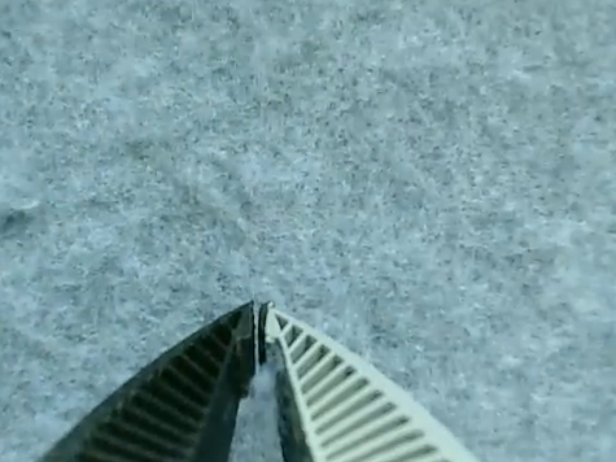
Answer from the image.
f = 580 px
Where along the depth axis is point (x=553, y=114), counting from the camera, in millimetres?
135 millimetres

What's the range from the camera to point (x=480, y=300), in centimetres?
13.3 centimetres

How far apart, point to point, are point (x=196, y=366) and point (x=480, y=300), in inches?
2.6 inches

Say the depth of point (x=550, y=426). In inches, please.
5.2 inches

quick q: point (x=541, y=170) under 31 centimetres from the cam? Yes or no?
yes

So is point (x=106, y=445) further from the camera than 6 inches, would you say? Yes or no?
no

